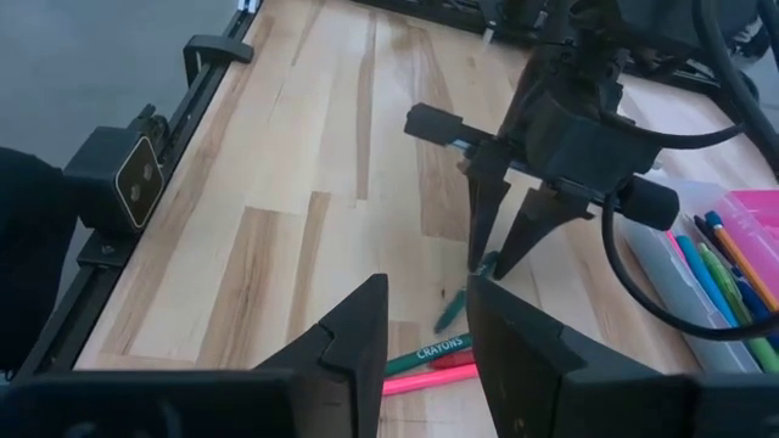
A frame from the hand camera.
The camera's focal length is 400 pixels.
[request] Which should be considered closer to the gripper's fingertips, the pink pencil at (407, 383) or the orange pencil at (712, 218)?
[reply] pink pencil
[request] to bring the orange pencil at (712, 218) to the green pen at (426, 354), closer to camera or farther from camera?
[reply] closer
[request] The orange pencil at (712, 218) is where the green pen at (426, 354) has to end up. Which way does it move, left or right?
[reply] right
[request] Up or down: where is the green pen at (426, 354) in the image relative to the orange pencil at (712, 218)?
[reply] down
